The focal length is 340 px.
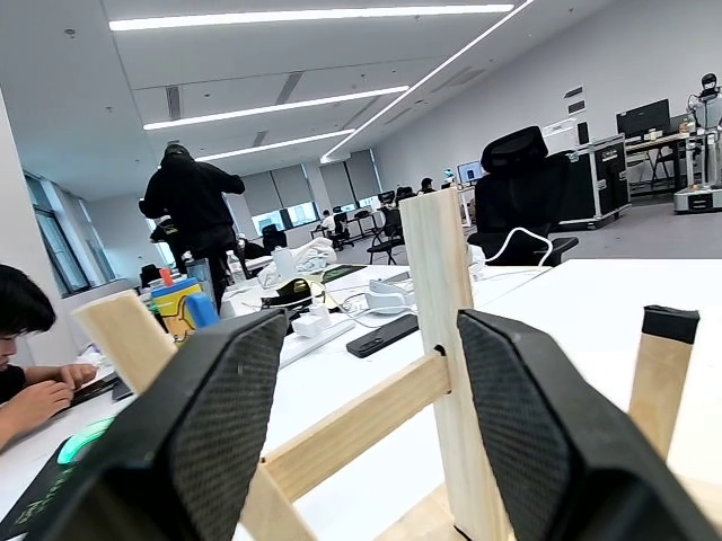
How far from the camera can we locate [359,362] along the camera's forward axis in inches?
22.79

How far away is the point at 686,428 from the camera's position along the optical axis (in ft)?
0.90

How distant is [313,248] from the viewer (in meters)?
1.77

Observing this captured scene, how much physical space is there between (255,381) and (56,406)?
3.169 ft

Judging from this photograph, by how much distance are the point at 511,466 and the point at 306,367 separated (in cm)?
58.1

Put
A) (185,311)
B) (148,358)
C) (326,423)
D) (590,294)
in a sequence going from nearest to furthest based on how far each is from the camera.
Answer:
1. (148,358)
2. (326,423)
3. (590,294)
4. (185,311)

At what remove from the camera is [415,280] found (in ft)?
0.70

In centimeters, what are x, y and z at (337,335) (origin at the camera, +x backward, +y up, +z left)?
(-73.1, -8.5, 6.5)

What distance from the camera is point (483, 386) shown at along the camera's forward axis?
0.08 meters

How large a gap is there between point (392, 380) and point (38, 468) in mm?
694

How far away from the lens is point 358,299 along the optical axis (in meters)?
0.98

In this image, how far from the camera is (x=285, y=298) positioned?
1134 millimetres

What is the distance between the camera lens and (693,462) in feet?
0.81

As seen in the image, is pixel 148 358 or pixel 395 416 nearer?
pixel 148 358

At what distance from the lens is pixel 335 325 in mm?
740

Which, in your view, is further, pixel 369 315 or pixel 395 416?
pixel 369 315

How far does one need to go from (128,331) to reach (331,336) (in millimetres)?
600

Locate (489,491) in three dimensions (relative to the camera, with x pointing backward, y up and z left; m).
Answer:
(-0.202, -0.115, -0.071)

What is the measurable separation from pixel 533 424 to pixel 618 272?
27.18 inches

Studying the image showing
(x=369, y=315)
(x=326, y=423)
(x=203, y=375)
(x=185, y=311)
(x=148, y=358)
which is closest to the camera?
(x=203, y=375)

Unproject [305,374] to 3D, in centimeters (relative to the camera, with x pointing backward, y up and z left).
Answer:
(-59.8, -13.8, 11.1)

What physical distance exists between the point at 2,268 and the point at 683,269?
131.0 centimetres

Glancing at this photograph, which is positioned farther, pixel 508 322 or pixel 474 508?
pixel 474 508
